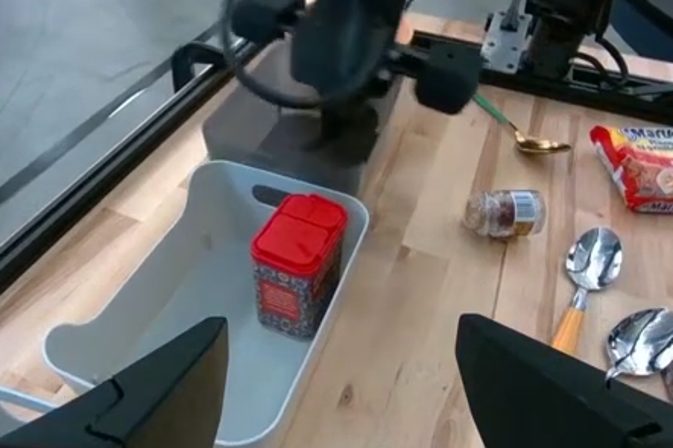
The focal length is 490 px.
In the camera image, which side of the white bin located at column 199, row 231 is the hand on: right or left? right
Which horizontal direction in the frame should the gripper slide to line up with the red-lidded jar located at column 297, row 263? left
